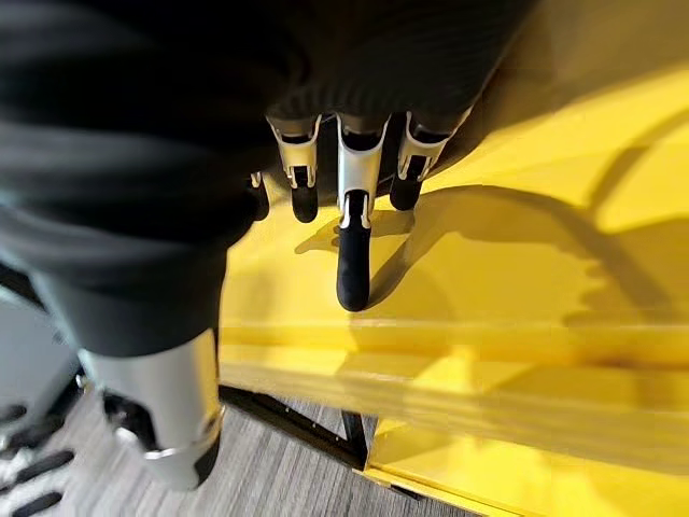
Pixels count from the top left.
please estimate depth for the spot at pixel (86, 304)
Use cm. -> about 6 centimetres
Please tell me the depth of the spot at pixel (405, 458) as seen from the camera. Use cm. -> about 46 centimetres
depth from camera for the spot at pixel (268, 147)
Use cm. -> about 6 centimetres
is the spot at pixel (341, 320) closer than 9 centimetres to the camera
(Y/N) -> N
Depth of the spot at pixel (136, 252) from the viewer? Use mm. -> about 54 millimetres
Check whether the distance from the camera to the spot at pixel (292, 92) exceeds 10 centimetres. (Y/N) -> N
